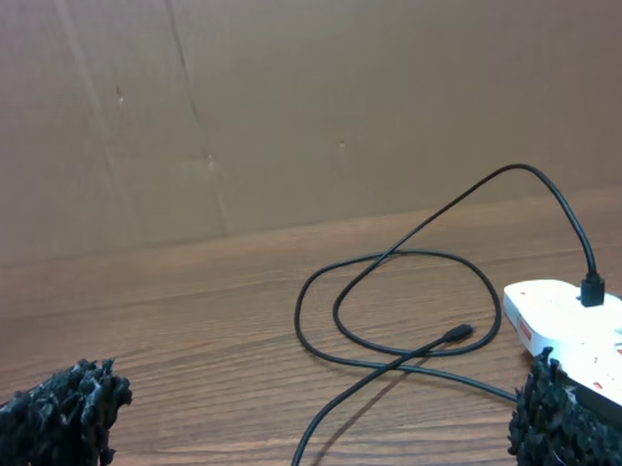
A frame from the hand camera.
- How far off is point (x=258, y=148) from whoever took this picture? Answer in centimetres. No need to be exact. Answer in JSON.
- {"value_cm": 59}
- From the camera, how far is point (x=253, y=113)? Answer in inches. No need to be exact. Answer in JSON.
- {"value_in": 23}
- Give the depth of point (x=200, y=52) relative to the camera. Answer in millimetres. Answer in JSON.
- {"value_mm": 545}
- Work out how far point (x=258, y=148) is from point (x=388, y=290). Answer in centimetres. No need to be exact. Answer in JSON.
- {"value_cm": 28}
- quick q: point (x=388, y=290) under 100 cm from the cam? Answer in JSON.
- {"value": true}
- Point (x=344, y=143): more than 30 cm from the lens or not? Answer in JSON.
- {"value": true}
